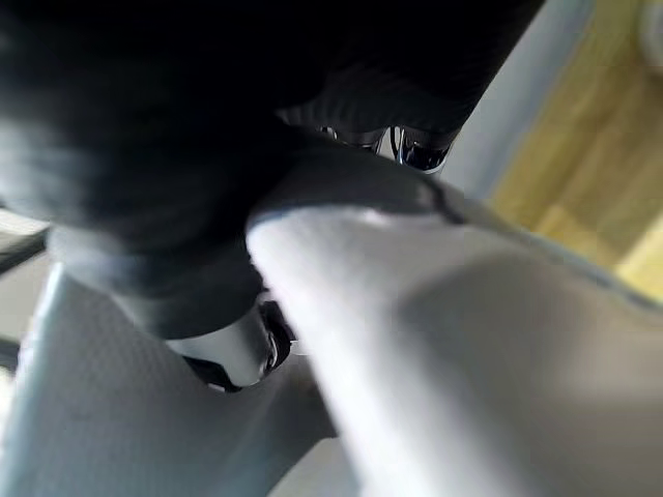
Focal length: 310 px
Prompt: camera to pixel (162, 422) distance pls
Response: Pixel (162, 422) sits about 0.066 m away.

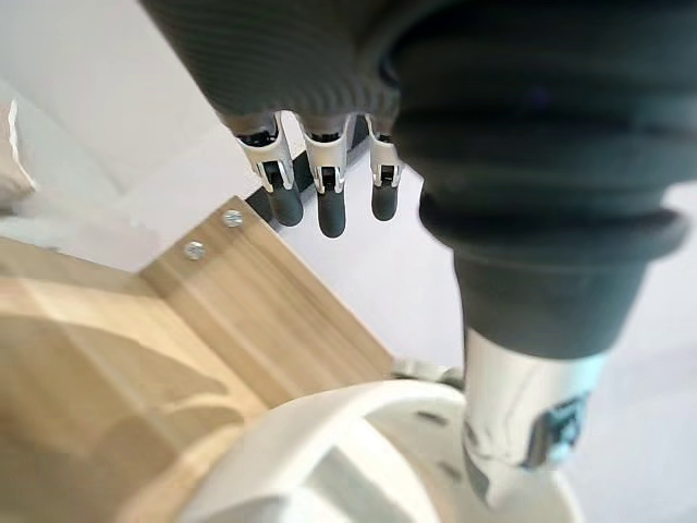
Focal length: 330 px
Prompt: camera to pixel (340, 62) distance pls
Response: Pixel (340, 62) sits about 0.057 m away.

